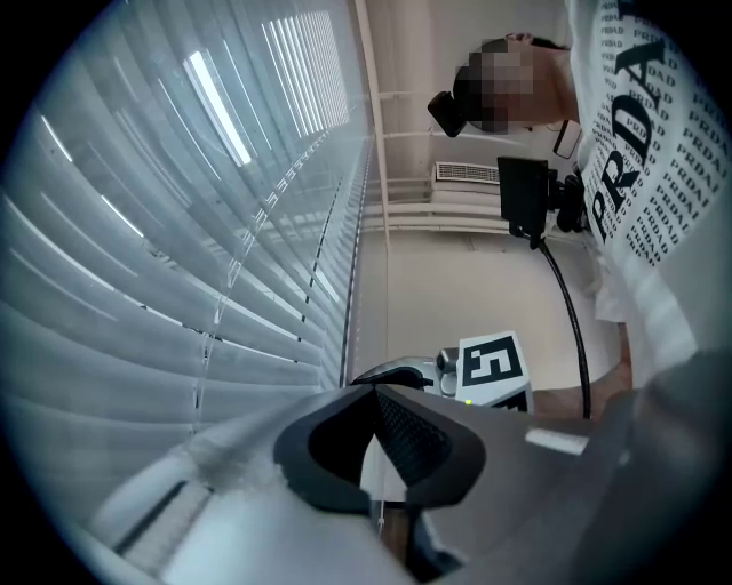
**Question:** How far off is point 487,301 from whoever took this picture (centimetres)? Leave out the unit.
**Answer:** 162.5

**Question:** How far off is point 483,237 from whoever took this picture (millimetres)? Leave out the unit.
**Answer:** 1998

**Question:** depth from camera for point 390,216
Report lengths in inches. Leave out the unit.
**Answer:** 64.4

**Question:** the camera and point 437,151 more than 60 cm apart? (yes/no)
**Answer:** yes

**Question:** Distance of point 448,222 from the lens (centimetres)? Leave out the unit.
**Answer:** 162.7

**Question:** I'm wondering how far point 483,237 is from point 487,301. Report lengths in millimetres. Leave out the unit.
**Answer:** 956

